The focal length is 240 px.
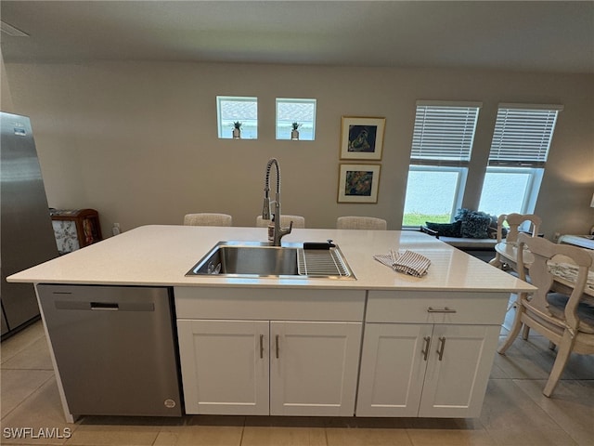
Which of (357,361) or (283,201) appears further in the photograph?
(283,201)

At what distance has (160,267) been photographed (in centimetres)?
122

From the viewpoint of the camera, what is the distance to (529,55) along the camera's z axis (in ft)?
8.54

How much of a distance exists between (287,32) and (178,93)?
5.56ft

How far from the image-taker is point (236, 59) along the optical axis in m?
2.91

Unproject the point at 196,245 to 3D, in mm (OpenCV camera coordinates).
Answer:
(-651, 147, 1574)

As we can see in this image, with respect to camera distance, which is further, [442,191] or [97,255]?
[442,191]

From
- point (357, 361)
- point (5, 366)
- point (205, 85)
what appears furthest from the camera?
point (205, 85)

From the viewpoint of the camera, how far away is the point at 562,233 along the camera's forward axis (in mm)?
3590

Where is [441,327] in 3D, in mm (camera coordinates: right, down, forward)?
(697, 504, 1177)

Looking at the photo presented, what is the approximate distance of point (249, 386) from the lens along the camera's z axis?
1255 millimetres

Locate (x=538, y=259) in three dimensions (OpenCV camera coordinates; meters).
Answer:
(1.50, 0.23, 1.51)

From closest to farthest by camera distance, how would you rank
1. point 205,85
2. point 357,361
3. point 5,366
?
point 357,361, point 5,366, point 205,85

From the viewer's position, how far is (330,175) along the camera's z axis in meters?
3.39

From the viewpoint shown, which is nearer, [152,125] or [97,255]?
[97,255]

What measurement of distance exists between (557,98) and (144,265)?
196 inches

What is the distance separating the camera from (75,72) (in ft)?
10.0

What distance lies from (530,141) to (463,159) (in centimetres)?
91

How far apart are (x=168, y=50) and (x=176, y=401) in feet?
10.8

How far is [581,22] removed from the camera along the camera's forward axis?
77.6 inches

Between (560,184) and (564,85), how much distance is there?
1.29 m

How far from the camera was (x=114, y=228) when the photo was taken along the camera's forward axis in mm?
3506

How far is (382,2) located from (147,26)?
6.63 ft
